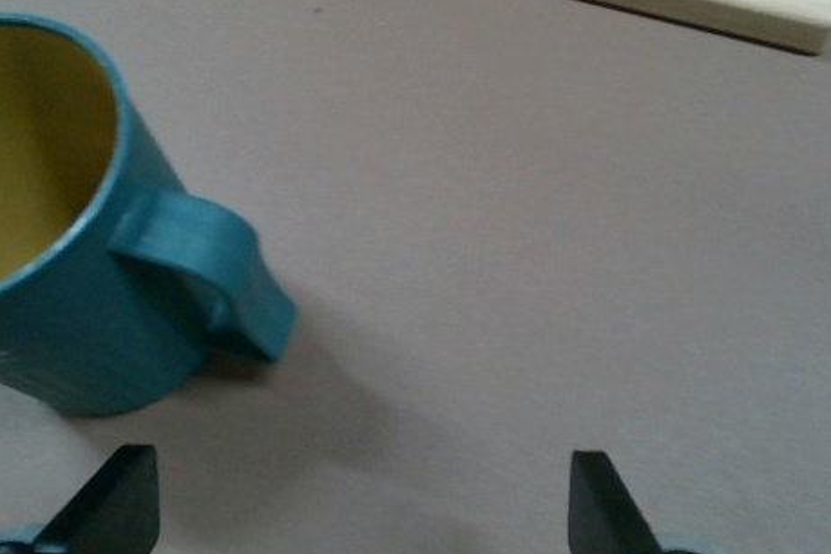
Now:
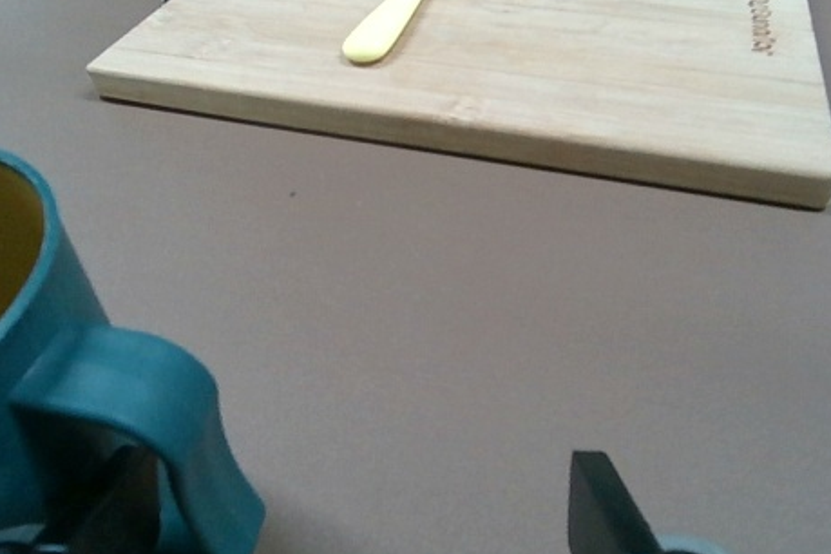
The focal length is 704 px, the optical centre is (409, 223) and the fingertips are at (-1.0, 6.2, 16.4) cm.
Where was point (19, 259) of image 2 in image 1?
[95, 127]
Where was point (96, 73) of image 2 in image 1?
out of view
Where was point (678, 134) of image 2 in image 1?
out of view
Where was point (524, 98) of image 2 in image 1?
out of view
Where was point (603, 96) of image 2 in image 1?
out of view
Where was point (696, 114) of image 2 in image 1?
out of view
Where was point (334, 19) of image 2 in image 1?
out of view
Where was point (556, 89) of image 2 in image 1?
out of view
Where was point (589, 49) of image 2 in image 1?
out of view
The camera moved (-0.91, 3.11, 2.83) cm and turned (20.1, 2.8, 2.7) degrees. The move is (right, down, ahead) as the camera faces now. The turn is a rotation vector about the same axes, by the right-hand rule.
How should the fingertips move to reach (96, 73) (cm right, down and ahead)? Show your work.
In image 1: out of view, so can't triangulate
Estimated depth ~ 33.4 cm
Right of the camera = (x - centre x) * depth / focal length = (96 - 409) * 33.4 / 704 = -14.8 cm
Down from the camera = (y - centre y) * depth / focal length = (73 - 223) * 33.4 / 704 = -7.1 cm
Offset = (right, down, depth) - fingertips = (-14.8, -7.1, 33.4) - (-1.0, 6.2, 16.4) = (-13.8, -13.3, 17.0) cm
Between the fingers? no
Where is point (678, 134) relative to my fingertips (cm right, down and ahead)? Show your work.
In image 1: out of view, so can't triangulate
Estimated depth ~ 27.3 cm
Right of the camera = (x - centre x) * depth / focal length = (678 - 409) * 27.3 / 704 = 10.4 cm
Down from the camera = (y - centre y) * depth / focal length = (134 - 223) * 27.3 / 704 = -3.5 cm
Offset = (right, down, depth) - fingertips = (10.4, -3.5, 27.3) - (-1.0, 6.2, 16.4) = (11.4, -9.7, 10.9) cm
Between the fingers? no
